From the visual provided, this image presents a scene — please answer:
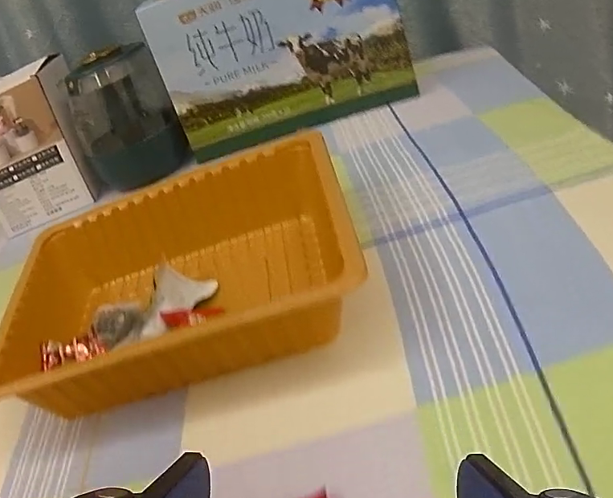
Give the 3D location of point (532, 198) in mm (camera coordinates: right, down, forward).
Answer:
(179, -43, 457)

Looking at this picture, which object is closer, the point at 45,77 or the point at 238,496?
the point at 238,496

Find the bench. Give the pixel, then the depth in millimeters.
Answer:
[577, 329], 335 millimeters

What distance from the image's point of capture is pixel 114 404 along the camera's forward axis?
1.306 feet

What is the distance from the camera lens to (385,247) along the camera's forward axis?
0.463 metres

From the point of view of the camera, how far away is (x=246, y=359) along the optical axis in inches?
15.07

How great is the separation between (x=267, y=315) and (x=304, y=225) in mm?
185

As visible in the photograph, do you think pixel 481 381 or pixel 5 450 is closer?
pixel 481 381

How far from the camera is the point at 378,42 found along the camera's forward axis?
0.654 meters

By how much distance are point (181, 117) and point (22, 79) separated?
20.6 centimetres

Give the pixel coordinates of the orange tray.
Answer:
[79,389]

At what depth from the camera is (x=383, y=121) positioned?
25.90 inches

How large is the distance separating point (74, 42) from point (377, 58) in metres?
0.491

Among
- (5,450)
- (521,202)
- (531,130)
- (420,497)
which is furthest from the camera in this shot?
(531,130)

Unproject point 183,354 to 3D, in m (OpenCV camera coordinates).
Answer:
(-0.077, 0.065, 0.364)

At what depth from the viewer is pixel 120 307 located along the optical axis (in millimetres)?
466

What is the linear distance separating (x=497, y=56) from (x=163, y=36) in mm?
427

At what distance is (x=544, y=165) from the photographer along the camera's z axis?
48.7 cm

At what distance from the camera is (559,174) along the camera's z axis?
471 mm
